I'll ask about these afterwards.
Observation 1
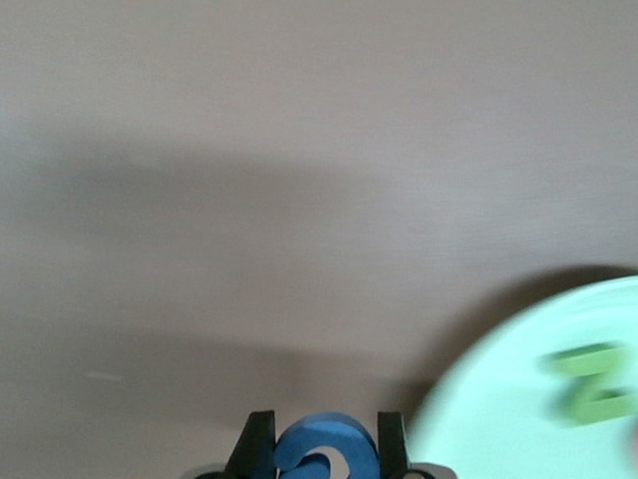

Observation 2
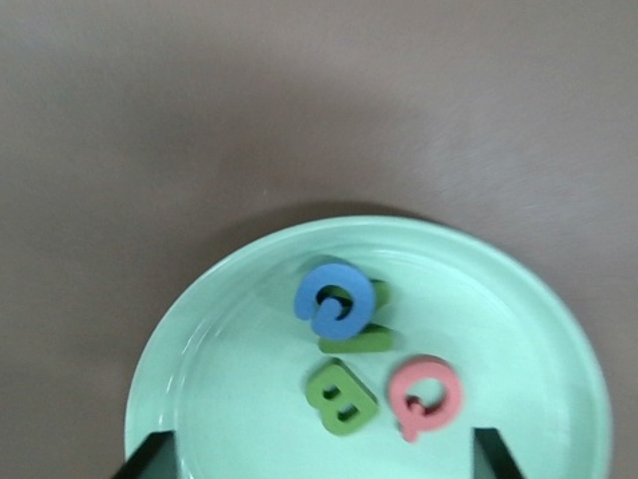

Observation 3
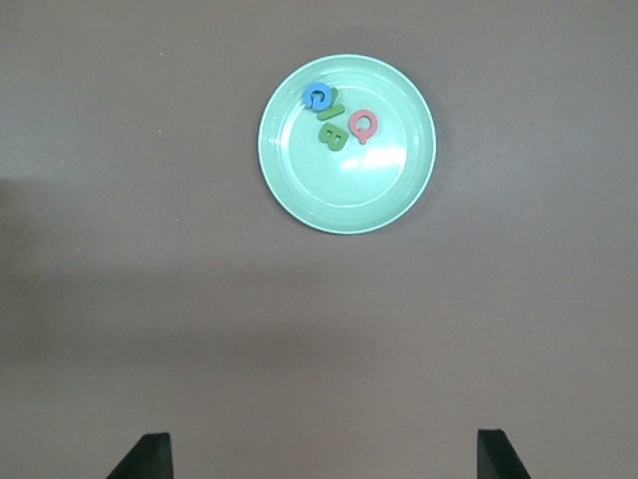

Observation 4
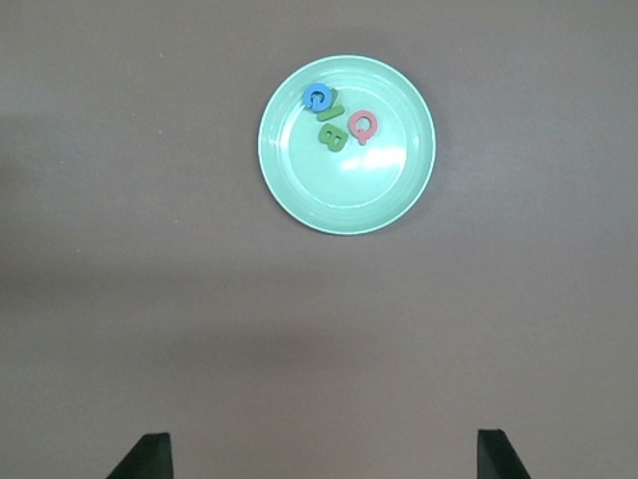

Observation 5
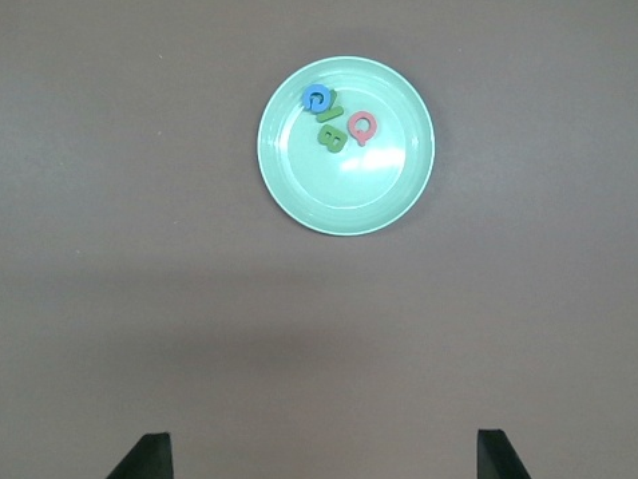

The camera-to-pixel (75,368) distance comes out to 64.7 centimetres.
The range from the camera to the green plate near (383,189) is 59.8 centimetres.
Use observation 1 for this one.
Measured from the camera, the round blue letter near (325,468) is 14.3 centimetres away.
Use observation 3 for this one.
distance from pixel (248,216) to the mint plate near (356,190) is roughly 13.0 centimetres
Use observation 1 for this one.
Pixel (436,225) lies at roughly 20.6 centimetres from the camera.
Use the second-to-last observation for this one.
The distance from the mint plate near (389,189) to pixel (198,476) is 42.3 centimetres.
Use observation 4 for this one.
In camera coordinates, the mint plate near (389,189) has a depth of 59.6 centimetres.
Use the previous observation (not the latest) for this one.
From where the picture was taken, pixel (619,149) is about 57.7 centimetres away.
